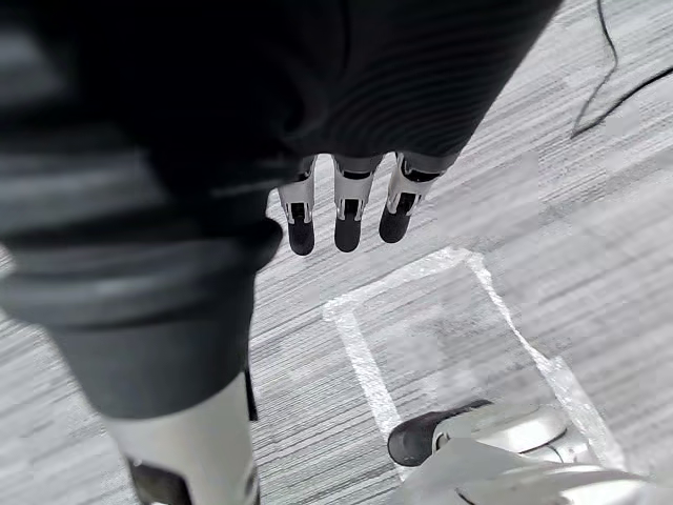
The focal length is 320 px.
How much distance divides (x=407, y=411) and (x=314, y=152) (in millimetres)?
545

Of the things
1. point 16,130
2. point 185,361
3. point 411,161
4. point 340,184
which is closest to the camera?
point 16,130

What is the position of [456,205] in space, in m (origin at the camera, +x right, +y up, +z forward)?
(0.245, 0.114, 0.600)

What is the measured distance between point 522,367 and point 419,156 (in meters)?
0.53

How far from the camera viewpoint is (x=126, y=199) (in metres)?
0.04

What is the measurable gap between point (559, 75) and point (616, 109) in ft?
0.41

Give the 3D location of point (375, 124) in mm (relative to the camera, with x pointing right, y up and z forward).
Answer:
(11, 32, 71)

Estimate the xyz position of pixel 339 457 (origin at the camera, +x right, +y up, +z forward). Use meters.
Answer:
(0.020, -0.322, 0.538)

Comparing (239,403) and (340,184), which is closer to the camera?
(239,403)

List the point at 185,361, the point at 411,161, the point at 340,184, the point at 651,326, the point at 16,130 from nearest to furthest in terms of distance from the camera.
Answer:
the point at 16,130, the point at 185,361, the point at 411,161, the point at 340,184, the point at 651,326

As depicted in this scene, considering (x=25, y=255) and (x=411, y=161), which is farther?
(x=411, y=161)

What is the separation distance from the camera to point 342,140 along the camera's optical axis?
7.7 centimetres

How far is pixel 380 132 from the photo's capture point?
0.07 metres

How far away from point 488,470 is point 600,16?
90.7cm

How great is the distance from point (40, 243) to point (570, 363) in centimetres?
63.9

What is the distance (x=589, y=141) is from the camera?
0.58m

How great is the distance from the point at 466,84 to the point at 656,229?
0.69 metres

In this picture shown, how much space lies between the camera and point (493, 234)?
0.57 metres

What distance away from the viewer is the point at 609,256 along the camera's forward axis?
523 millimetres

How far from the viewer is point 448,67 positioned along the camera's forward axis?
5.7 centimetres

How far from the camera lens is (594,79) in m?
0.60

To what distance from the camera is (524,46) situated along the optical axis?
65mm

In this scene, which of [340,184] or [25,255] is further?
[340,184]
